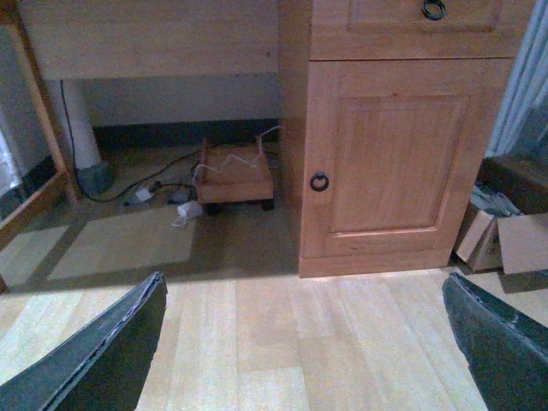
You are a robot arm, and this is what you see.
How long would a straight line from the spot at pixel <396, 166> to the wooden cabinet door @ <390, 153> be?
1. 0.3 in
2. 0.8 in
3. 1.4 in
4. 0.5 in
3. 1.4 in
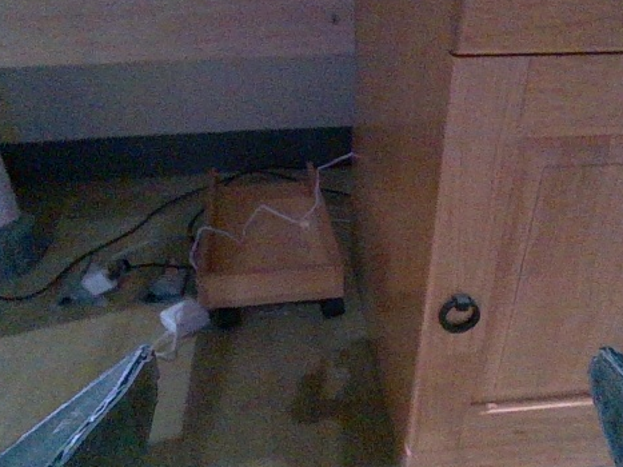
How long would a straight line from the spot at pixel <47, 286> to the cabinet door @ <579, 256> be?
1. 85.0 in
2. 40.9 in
2. 40.9 in
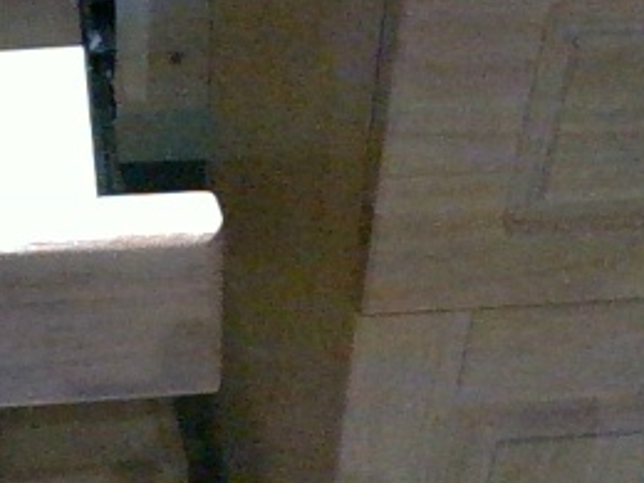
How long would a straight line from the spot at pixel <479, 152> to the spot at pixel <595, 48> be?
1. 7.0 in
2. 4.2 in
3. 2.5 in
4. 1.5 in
3. 2.5 in
